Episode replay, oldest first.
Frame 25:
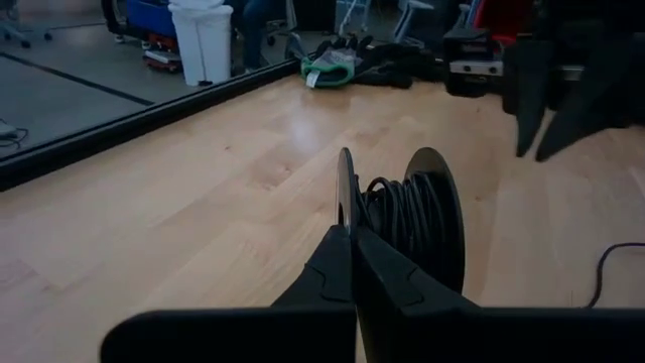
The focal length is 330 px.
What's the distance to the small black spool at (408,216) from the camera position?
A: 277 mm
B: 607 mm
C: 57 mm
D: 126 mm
D: 126 mm
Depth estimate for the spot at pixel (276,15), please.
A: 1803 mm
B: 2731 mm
B: 2731 mm
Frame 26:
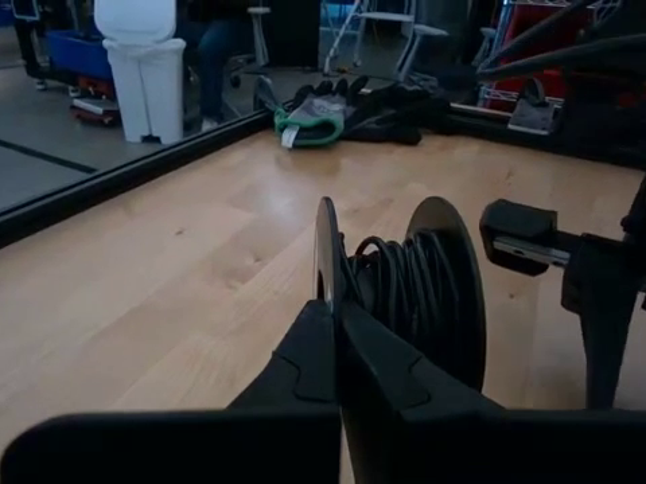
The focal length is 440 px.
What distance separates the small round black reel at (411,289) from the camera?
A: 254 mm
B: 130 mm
B: 130 mm
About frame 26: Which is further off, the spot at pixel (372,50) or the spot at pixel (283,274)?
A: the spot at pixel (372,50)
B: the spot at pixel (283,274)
A: the spot at pixel (372,50)
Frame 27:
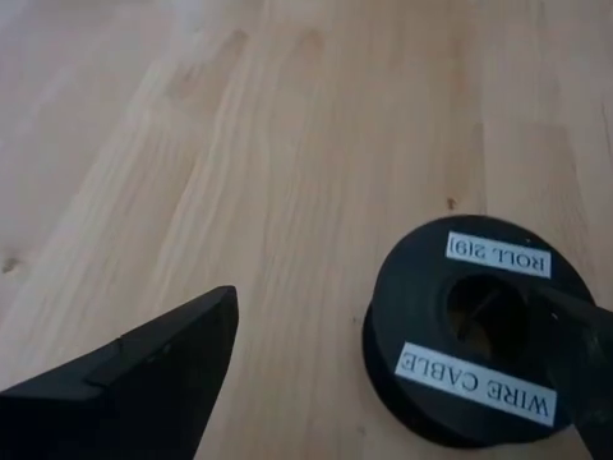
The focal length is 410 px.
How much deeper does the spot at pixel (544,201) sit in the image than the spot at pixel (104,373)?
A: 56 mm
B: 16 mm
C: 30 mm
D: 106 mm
D: 106 mm
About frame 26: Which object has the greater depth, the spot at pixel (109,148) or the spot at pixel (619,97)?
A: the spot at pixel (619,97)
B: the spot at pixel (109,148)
B: the spot at pixel (109,148)
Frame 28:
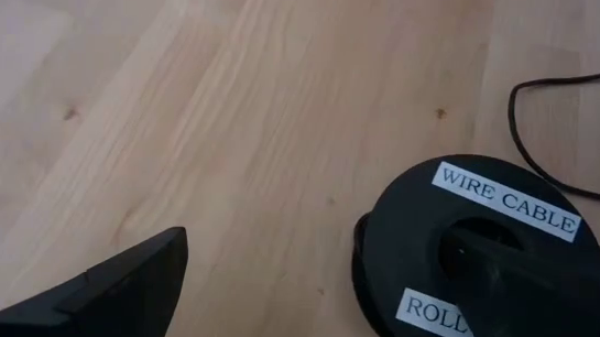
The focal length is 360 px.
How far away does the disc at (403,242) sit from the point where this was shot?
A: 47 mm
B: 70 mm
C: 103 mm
C: 103 mm
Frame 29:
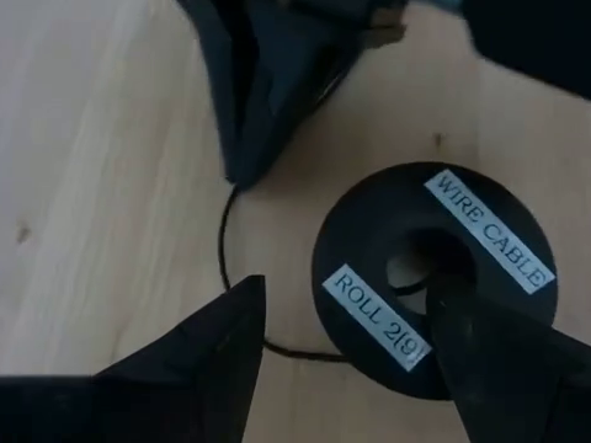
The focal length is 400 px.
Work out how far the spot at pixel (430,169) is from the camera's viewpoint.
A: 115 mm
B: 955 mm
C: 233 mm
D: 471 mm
A: 115 mm
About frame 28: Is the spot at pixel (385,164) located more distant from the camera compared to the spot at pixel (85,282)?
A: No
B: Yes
B: Yes
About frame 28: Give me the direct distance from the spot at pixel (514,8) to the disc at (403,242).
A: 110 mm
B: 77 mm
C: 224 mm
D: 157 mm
D: 157 mm
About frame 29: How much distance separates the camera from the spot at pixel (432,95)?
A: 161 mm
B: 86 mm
A: 161 mm
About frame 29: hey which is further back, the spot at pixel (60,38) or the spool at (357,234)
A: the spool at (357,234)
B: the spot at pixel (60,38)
B: the spot at pixel (60,38)
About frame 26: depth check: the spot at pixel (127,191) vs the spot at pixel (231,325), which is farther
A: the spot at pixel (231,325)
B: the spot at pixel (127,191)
B: the spot at pixel (127,191)
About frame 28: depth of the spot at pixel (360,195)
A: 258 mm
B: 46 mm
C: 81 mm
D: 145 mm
D: 145 mm
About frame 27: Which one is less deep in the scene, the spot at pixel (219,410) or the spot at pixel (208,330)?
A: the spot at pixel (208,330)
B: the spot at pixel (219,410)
A: the spot at pixel (208,330)
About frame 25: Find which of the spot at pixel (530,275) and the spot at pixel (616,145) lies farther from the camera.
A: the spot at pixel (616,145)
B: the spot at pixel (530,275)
A: the spot at pixel (616,145)
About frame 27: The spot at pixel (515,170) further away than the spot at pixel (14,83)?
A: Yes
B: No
B: No
